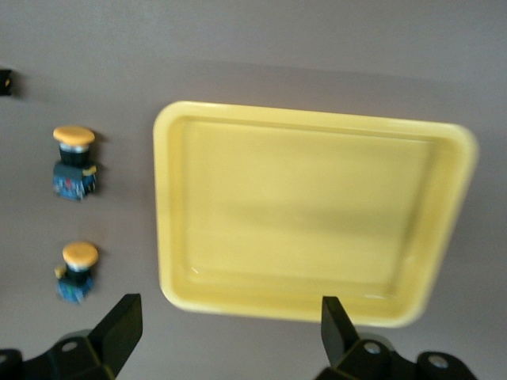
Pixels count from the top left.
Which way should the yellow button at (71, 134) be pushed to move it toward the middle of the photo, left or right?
right
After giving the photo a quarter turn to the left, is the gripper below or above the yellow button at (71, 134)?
above
